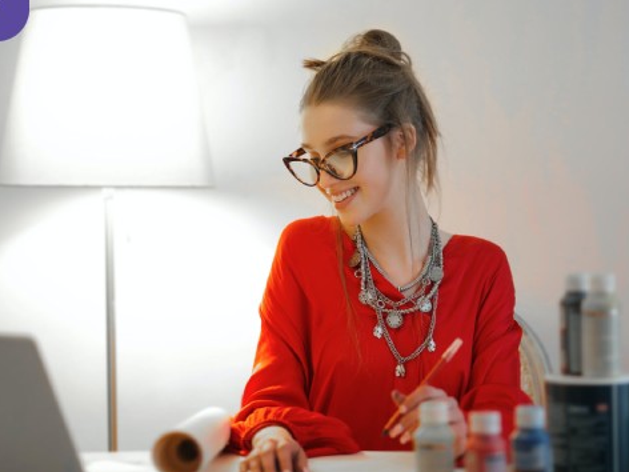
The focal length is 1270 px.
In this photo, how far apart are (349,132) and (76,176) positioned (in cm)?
70

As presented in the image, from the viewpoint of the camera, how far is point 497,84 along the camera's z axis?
9.25 feet

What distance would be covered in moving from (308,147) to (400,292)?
0.28m

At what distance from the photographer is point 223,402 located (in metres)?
2.89

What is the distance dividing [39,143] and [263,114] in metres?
0.56

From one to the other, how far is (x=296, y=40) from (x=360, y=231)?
876 mm

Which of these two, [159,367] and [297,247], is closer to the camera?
[297,247]

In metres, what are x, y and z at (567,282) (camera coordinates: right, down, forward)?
(0.27, 0.05, 1.33)

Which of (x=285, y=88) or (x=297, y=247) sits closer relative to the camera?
(x=297, y=247)

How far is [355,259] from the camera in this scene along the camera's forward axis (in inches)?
81.2

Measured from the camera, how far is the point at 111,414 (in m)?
2.68

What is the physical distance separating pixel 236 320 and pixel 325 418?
3.94 feet

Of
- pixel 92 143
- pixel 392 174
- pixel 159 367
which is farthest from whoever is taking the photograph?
pixel 159 367

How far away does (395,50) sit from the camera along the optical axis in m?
2.15

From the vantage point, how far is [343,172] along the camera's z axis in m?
1.94

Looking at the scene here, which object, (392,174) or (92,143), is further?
(92,143)

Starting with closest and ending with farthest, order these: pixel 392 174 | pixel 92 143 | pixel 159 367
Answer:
1. pixel 392 174
2. pixel 92 143
3. pixel 159 367

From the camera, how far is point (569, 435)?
127 cm

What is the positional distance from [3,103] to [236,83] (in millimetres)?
537

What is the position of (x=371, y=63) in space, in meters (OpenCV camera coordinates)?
(0.09, -0.28, 2.06)

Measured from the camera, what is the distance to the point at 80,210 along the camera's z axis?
2886 millimetres

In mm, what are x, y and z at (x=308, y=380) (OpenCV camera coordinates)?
(-10, 233, 2038)

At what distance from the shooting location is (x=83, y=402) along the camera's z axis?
2.93 m
